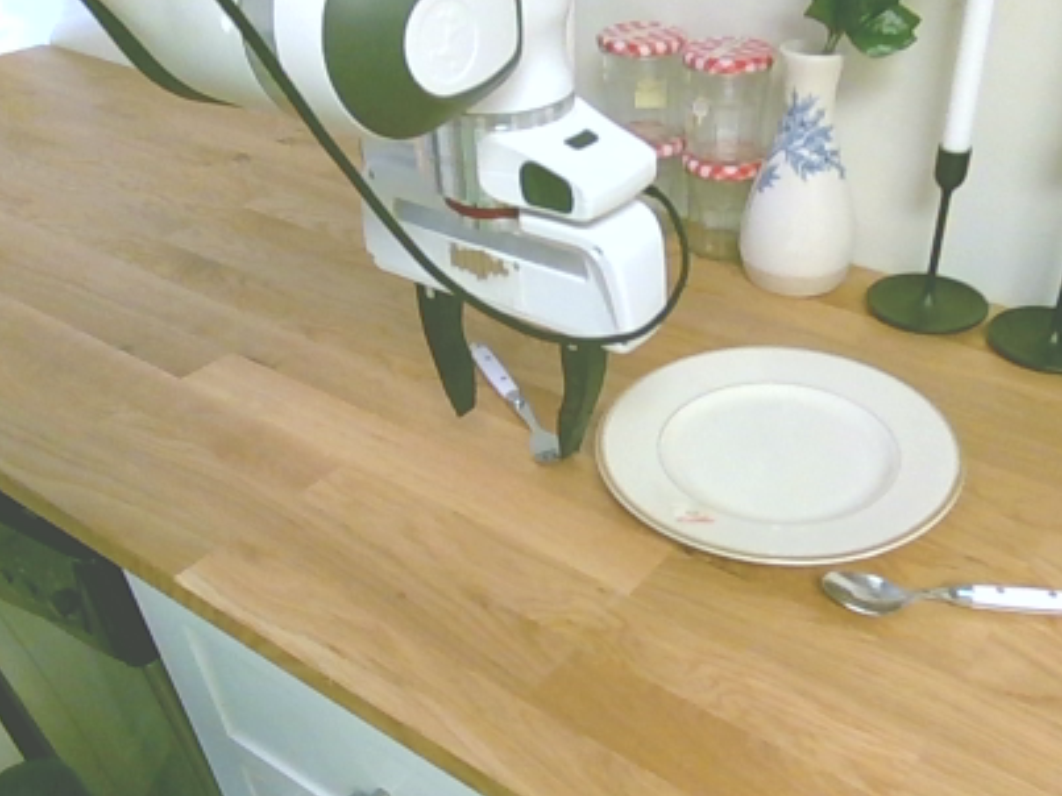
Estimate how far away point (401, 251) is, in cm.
62.0
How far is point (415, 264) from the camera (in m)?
0.62
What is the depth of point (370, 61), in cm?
40.7
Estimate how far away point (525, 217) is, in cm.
53.8
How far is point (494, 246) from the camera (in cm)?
58.0
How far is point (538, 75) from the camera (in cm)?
50.8
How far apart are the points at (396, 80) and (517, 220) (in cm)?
14.5
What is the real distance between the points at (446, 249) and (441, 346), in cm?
7.9
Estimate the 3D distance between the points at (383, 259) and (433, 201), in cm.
6.8
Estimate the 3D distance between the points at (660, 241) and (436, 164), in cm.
12.3
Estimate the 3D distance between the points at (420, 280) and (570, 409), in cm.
12.1
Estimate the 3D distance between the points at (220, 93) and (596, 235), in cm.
18.4
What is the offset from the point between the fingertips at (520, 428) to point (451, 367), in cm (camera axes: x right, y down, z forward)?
-4.3, -3.8, -1.2
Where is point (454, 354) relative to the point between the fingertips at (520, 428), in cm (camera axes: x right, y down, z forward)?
-3.9, -4.6, -2.0
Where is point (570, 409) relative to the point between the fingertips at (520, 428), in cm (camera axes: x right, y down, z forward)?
3.7, -0.8, -5.2
